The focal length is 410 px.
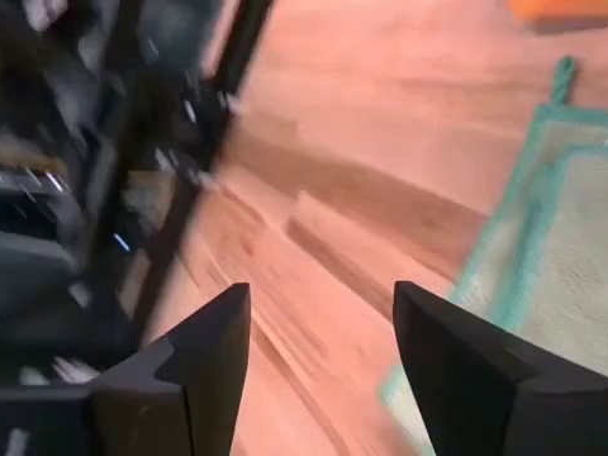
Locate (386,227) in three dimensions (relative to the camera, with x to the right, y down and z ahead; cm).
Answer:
(5.9, 0.0, 29.5)

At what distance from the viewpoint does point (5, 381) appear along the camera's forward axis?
520mm

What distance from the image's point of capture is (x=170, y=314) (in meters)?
0.57

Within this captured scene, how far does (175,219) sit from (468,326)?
0.54 m

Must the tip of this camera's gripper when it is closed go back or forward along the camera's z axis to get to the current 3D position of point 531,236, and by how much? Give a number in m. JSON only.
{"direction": "forward", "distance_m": 0.107}

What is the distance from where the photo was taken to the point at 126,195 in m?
0.89

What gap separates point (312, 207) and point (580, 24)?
0.22 m

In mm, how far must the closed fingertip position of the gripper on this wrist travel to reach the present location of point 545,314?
147

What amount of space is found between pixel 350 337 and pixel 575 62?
0.21 metres

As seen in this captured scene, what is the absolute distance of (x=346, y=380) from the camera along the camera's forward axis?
293 mm

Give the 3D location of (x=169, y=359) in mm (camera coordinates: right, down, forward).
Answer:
(-21, 21, 63)

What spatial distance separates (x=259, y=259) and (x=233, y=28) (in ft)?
1.16

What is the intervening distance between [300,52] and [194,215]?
268 millimetres

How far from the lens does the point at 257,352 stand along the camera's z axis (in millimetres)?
387

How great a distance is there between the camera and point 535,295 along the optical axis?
0.21 metres

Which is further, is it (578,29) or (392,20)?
(392,20)

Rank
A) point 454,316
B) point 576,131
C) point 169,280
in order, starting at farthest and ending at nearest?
point 169,280
point 576,131
point 454,316

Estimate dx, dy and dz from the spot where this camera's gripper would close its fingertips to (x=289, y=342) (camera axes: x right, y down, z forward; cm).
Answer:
(-1.9, 8.0, 24.3)

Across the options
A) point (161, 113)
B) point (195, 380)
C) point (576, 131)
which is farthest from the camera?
point (161, 113)

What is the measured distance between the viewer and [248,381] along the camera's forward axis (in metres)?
0.39

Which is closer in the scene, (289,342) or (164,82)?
(289,342)

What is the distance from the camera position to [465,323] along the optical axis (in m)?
0.08

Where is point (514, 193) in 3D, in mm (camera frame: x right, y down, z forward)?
(115, -19, 228)

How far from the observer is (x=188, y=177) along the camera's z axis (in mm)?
582

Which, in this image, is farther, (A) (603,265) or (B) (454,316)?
(A) (603,265)

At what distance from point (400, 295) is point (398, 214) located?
19.4cm

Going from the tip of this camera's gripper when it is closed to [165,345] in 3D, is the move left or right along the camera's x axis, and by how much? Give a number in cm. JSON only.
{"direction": "left", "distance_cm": 3.0}
